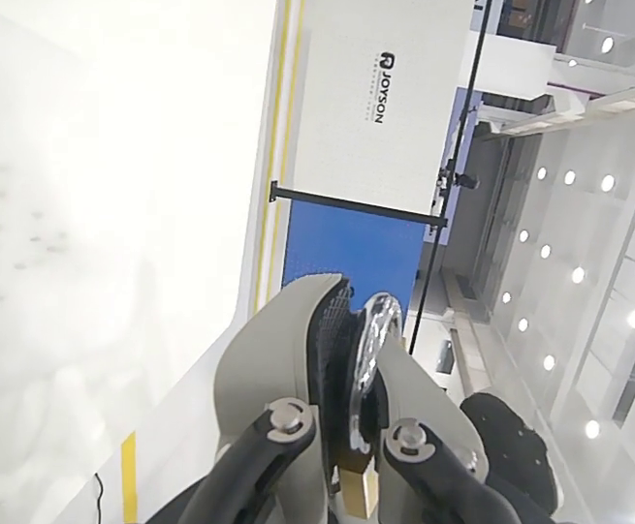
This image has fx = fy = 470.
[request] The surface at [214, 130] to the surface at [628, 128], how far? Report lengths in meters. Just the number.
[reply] 10.645
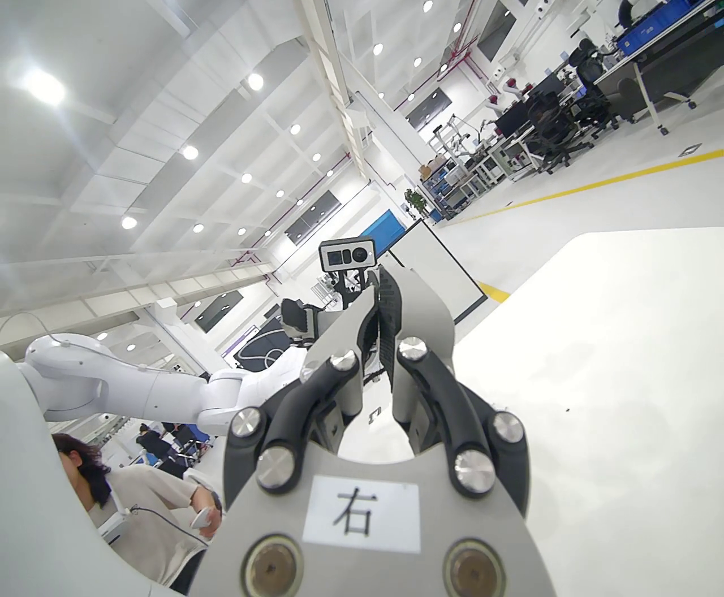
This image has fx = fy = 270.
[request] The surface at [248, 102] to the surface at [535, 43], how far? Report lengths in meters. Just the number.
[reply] 5.449
